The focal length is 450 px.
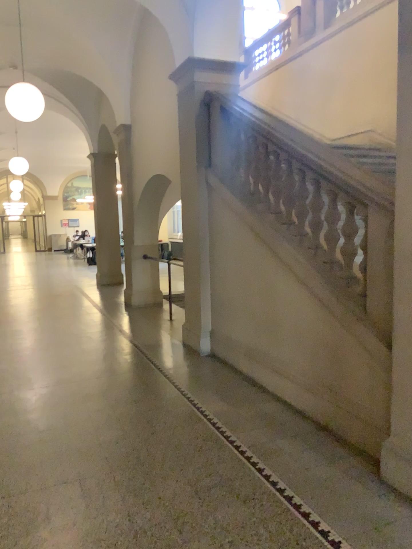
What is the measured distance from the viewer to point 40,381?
4477mm

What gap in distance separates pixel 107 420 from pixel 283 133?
107 inches

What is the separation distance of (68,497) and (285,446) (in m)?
1.42

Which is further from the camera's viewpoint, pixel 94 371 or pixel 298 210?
pixel 94 371

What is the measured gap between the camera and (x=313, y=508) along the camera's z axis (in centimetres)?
243

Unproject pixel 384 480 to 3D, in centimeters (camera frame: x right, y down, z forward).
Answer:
(102, 121, 259)

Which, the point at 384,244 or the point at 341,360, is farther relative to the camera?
the point at 341,360

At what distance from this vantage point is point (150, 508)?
8.10 ft

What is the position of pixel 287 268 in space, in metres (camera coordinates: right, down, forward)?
(0.67, 0.00, 3.70)

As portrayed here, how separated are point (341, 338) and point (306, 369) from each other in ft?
1.72

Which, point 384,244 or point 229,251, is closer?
point 384,244

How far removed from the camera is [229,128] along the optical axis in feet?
15.5

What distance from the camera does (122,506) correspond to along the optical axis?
2.49 meters

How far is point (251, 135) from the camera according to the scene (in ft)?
14.4

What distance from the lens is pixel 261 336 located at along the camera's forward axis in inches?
165

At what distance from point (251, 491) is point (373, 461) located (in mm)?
812

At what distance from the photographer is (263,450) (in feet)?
10.00

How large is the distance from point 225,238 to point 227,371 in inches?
55.1

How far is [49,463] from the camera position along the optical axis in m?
2.95

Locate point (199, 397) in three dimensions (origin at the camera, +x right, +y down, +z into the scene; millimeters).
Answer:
(-49, 1140, 4039)

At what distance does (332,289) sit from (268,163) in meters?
1.46

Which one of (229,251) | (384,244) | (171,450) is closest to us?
(384,244)

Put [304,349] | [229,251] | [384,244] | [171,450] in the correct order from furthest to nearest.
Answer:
[229,251]
[304,349]
[171,450]
[384,244]
